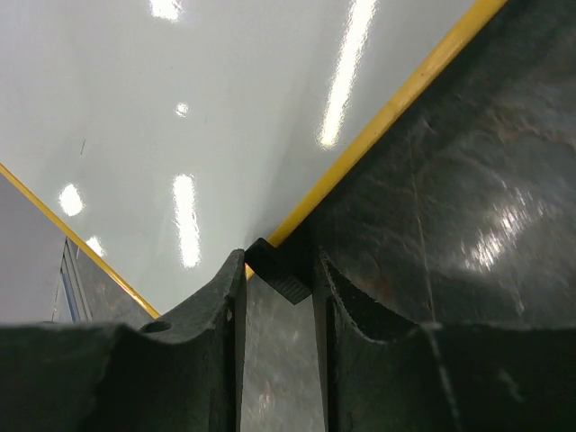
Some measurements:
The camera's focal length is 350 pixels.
[request] Less than 6 cm between the lens and pixel (504, 235)? Format: JSON
[reply] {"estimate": false}
[request] what is distance of pixel (135, 221) to the camera
Use centimetres. Format: JSON
[reply] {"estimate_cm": 21.7}
[request] How far back from the lens is pixel (435, 195), in centimetres? Format: JSON
[reply] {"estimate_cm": 12.6}
[request] What's the z-distance of pixel (372, 232) from the camera, in centimetres? Format: JSON
[reply] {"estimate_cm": 14.5}
[request] How far away does pixel (401, 89) sit from the point where this was shot, in centimetres? Format: JSON
[reply] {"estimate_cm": 12.3}
